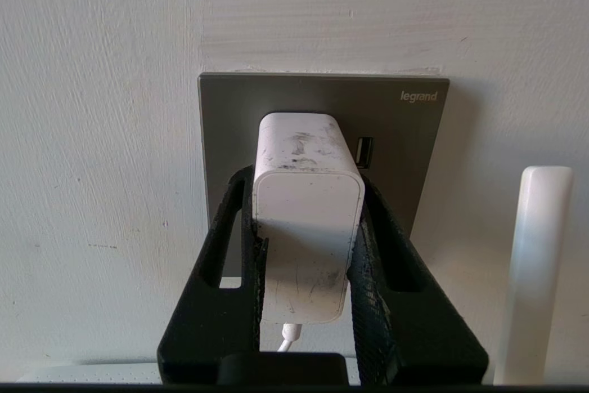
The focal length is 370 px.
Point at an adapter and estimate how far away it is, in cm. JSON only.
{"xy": [306, 213], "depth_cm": 9.8}
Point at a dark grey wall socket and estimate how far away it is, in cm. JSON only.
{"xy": [396, 134], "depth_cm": 13.1}
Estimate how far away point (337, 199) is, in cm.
9.6
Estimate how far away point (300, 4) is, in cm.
12.3
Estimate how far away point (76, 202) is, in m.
0.16
